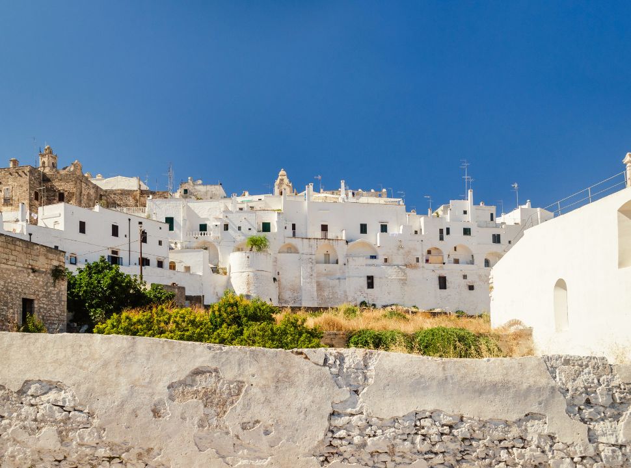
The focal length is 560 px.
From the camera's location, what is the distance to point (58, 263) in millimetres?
14461

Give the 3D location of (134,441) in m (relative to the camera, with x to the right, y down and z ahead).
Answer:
(-1.34, 1.54, 4.18)

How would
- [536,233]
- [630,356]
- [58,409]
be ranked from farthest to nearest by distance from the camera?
[536,233] → [630,356] → [58,409]

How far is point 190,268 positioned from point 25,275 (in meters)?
29.3

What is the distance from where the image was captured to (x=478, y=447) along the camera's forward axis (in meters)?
4.36

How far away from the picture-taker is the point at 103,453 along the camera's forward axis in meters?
4.17

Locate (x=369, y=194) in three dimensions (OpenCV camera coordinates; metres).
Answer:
(5.95, -4.36, 62.41)

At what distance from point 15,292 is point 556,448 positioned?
11956mm

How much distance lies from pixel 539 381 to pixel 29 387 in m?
3.96

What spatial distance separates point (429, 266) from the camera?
50344 millimetres

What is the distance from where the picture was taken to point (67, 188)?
46625mm

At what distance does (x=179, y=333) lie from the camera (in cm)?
1455

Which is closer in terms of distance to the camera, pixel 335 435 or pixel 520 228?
pixel 335 435

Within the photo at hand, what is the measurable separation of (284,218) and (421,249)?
41.4ft

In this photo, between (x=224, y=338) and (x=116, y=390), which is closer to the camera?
(x=116, y=390)

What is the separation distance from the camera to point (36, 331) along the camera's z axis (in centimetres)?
1216

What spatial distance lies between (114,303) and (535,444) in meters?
21.9

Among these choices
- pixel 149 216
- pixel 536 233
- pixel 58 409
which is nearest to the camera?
pixel 58 409

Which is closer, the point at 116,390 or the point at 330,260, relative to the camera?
the point at 116,390

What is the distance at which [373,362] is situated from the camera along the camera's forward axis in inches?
176

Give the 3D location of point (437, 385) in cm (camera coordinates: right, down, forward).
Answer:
(96, 119, 441)

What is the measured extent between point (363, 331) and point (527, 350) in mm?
5274

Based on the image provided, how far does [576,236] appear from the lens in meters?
11.8
